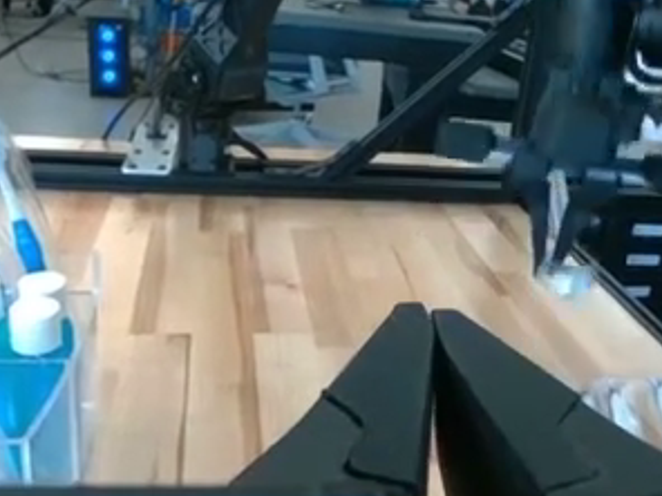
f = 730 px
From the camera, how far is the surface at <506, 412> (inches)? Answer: 2.9 inches.
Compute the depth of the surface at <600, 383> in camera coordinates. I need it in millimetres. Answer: 473 millimetres.
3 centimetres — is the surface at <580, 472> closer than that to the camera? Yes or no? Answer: No.
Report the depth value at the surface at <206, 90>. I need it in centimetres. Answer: 73.0 centimetres.
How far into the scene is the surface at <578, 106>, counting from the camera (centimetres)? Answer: 46.6 centimetres.
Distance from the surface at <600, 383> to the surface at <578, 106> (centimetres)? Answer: 18.3 centimetres.
